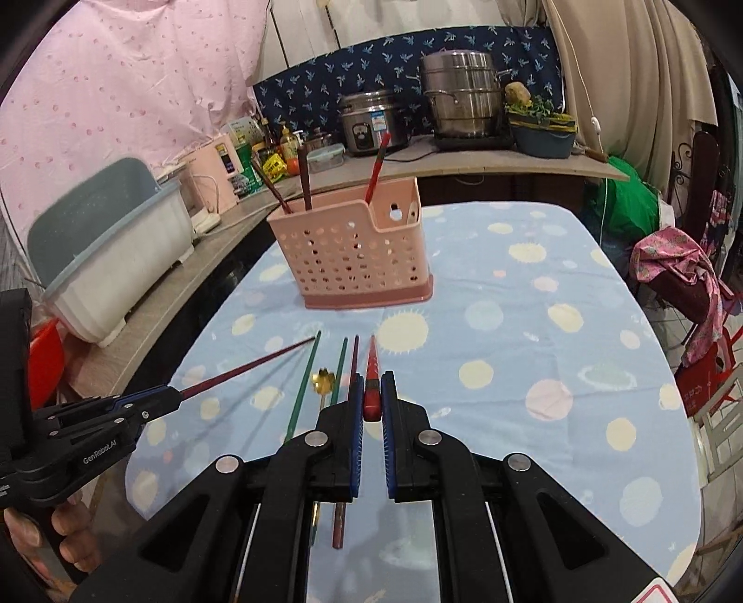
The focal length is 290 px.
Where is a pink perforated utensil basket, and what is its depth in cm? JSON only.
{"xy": [352, 254], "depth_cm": 33.7}
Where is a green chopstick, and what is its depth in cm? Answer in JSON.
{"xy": [305, 380], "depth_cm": 31.6}
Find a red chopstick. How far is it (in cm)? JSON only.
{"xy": [385, 139], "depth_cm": 30.2}
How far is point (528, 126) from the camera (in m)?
0.628
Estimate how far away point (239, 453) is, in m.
0.258
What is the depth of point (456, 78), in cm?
66.0
